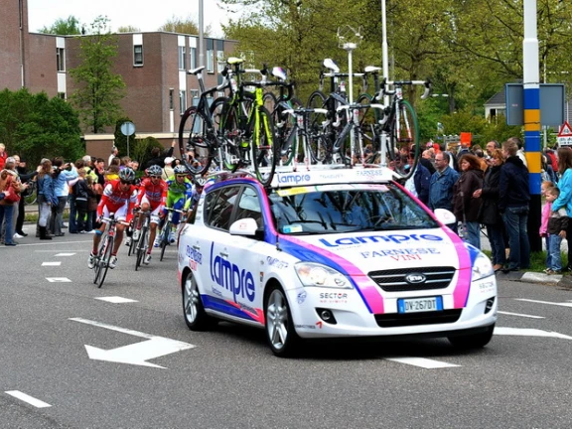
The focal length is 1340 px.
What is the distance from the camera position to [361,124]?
49.2 feet

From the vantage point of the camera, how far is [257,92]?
15.1m

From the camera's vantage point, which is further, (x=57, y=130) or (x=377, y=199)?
(x=57, y=130)

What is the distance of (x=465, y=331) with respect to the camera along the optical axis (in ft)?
36.4

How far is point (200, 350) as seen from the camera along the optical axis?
12158 millimetres

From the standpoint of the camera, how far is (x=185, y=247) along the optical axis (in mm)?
14055

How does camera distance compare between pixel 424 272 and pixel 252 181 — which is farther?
pixel 252 181

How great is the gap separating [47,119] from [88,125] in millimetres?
27610

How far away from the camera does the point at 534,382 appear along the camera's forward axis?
974cm

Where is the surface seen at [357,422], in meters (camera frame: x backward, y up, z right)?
(-8.29, -1.28, 0.44)

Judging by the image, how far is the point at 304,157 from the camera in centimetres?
1465

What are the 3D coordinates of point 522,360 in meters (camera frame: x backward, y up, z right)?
(-10.95, -1.18, 1.91)

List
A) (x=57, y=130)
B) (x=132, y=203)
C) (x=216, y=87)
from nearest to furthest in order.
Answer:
(x=216, y=87) → (x=132, y=203) → (x=57, y=130)

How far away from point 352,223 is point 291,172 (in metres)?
0.96

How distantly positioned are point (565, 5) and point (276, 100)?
97.4 ft

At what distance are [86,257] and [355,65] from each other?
1141 inches

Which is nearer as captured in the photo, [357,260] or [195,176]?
[357,260]

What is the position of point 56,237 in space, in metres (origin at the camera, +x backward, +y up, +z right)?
(-33.11, -0.58, -5.70)

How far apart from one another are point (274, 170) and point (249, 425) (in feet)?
15.6

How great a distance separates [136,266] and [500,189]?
246 inches

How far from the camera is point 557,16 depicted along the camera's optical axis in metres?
43.0

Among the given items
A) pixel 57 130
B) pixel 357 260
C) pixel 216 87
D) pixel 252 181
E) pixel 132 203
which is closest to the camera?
pixel 357 260

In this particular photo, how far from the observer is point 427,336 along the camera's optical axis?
36.1ft
